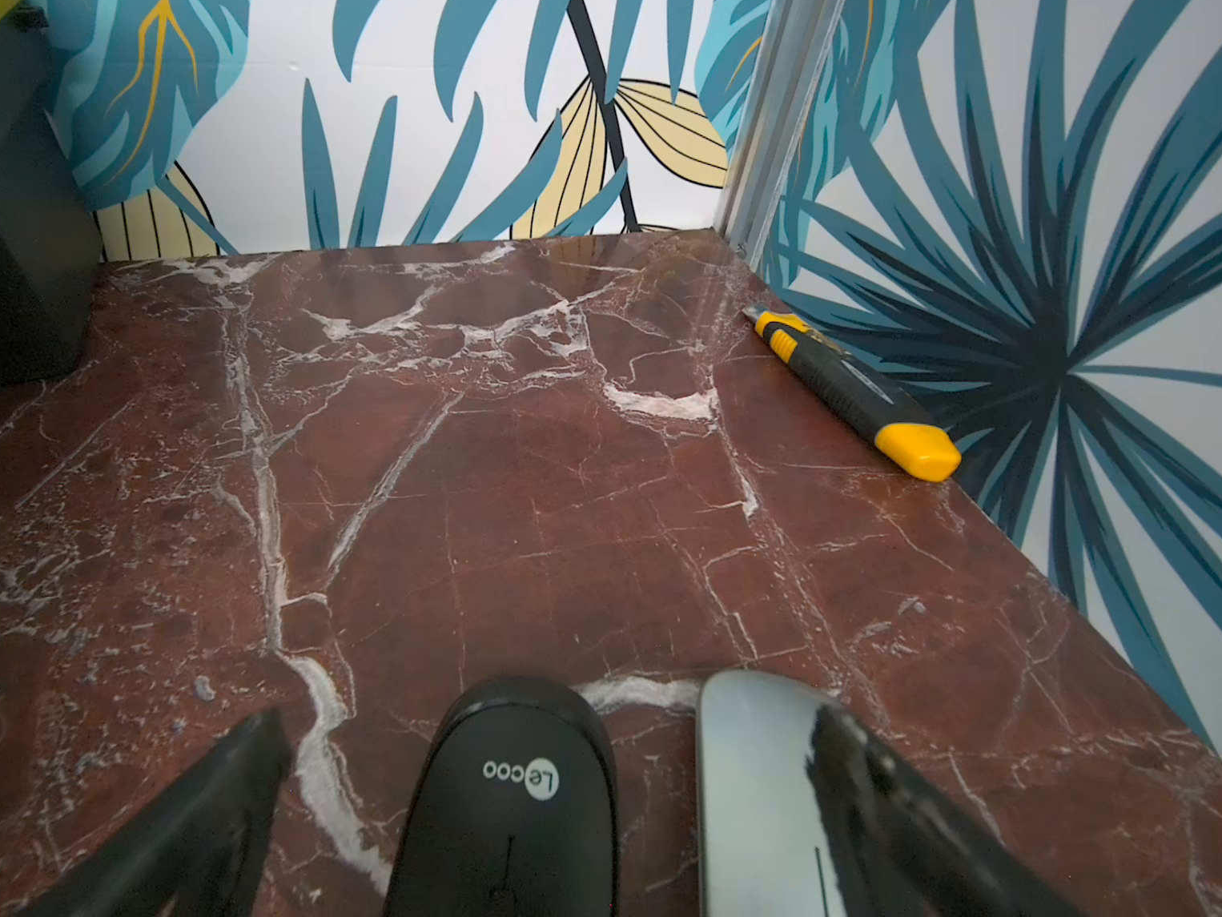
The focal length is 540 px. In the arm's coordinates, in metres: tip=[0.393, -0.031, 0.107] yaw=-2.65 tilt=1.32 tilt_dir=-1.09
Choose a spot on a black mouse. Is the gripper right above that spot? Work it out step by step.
Black mouse: at (507, 845)
Going straight down, the gripper lands at: (531, 846)
Gap right in the image ~ -0.006 m
Gap up in the image ~ 0.000 m
Image right, in the arm's axes = (cos(yaw), sin(yaw)) = (cos(-2.65), sin(-2.65)) = (-0.882, -0.472)
Image up, in the arm's axes = (-sin(yaw), cos(yaw)) = (0.472, -0.882)
Move = gap right * image right + gap up * image up = -0.006 * (-0.882, -0.472) + 0.000 * (0.472, -0.882) = (0.005, 0.003) m
Target = tip + move = (0.393, -0.031) + (0.005, 0.003) = (0.398, -0.028) m
Length of the move = sqrt(0.005**2 + 0.003**2) = 0.006 m
Lined up (within 0.02 m)? 0.006 < 0.02, so yes
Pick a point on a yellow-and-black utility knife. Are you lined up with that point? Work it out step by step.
Yellow-and-black utility knife: at (865, 398)
Going straight down, the gripper lands at: (531, 846)
Gap right in the image ~ 0.174 m
Gap up in the image ~ 0.191 m
Image right, in the arm's axes = (cos(yaw), sin(yaw)) = (cos(-2.65), sin(-2.65)) = (-0.882, -0.472)
Image up, in the arm's axes = (-sin(yaw), cos(yaw)) = (0.472, -0.882)
Move = gap right * image right + gap up * image up = 0.174 * (-0.882, -0.472) + 0.191 * (0.472, -0.882) = (-0.063, -0.251) m
Target = tip + move = (0.393, -0.031) + (-0.063, -0.251) = (0.330, -0.282) m
Length of the move = sqrt((-0.063)**2 + (-0.251)**2) = 0.259 m
Lined up (within 0.02 m)? 0.259 >= 0.02, so no
